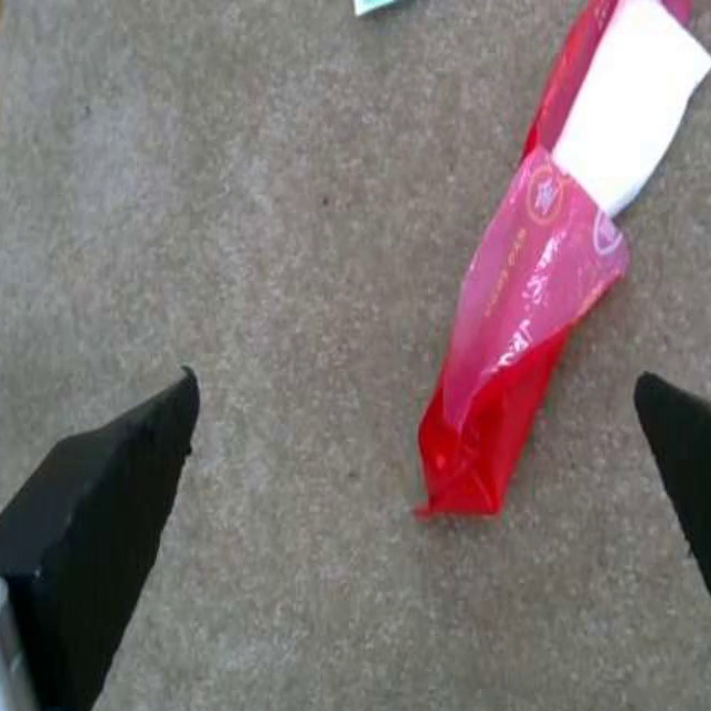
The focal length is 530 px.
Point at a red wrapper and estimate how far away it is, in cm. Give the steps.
Location: (550, 255)
Edges: (482, 242), (603, 292)
Span in the image = √((603 - 482)² + (292 - 242)²) = 131 px
True span ≈ 5.4 cm
Depth = focal length · true span / span in the image = 530 · 5.4 / 131 = 21.8 cm
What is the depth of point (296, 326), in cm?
30.9
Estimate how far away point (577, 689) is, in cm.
22.6
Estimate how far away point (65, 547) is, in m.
0.072
